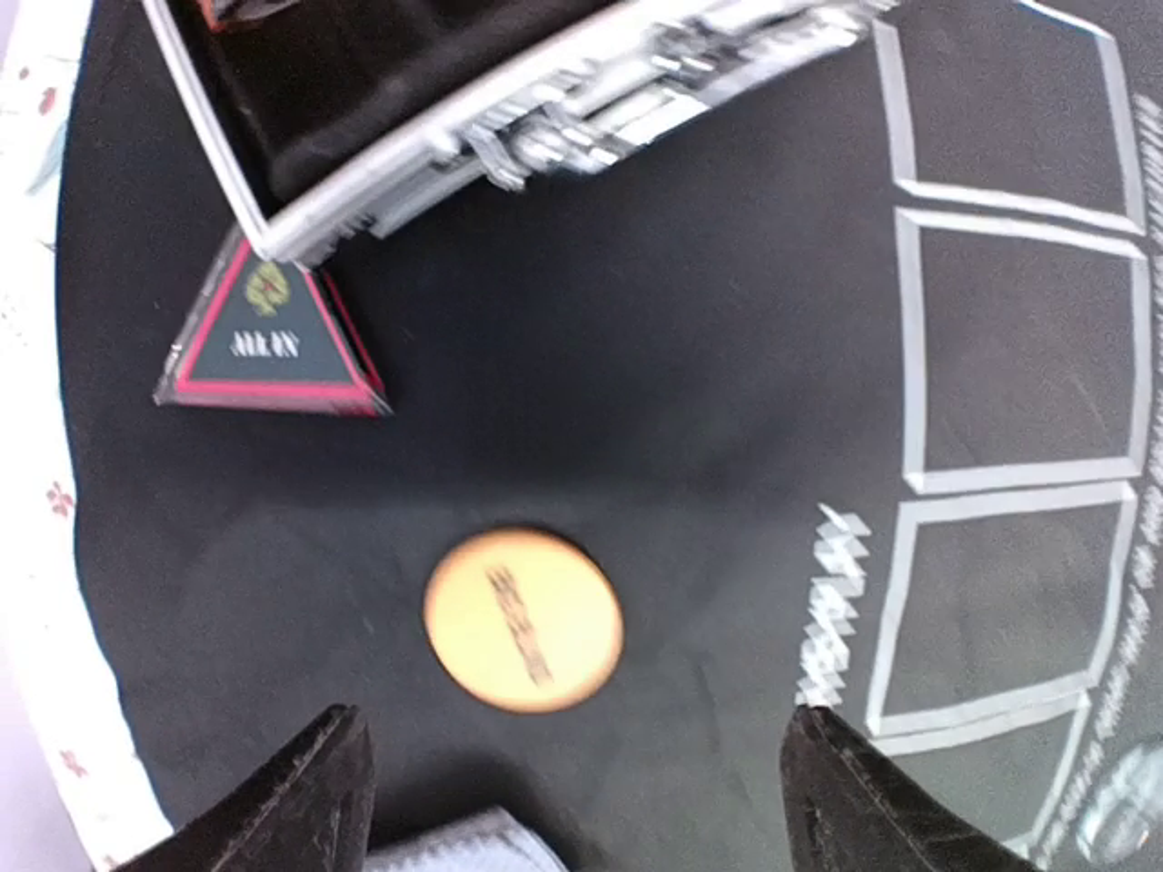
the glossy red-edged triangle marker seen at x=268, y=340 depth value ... 14.1 cm
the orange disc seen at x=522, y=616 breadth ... 5.0 cm
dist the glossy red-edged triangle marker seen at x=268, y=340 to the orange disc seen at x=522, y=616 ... 9.4 cm
